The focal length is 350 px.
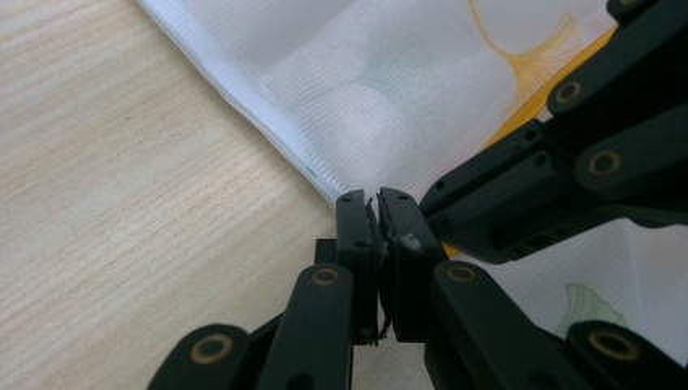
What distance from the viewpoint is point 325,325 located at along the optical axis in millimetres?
47

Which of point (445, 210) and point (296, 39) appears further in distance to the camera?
point (296, 39)

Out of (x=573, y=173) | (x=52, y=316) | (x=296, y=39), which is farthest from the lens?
(x=296, y=39)

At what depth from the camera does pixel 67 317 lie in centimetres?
9.2

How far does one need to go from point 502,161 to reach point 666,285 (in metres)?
0.12

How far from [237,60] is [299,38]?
0.077ft

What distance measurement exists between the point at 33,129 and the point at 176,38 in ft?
0.16

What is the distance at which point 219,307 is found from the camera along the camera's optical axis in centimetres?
10.1

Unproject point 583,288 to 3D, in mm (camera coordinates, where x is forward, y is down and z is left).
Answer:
(121, 33, -84)

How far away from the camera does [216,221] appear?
106mm

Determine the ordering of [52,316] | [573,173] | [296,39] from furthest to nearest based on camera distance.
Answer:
[296,39], [52,316], [573,173]

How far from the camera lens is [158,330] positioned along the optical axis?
0.10m

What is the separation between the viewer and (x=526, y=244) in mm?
81

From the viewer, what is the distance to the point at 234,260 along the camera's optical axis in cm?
10.5

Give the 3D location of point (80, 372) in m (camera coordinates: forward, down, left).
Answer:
(0.090, 0.046, 0.067)

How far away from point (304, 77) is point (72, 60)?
0.07 m

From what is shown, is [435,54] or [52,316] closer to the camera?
[52,316]

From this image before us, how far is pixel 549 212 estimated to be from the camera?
0.243ft

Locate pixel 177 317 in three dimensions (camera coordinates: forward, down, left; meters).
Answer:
(0.098, 0.034, 0.046)

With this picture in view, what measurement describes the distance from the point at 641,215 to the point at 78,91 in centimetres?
14.5

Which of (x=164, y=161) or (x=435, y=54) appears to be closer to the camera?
(x=164, y=161)

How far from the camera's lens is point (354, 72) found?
12.6 cm
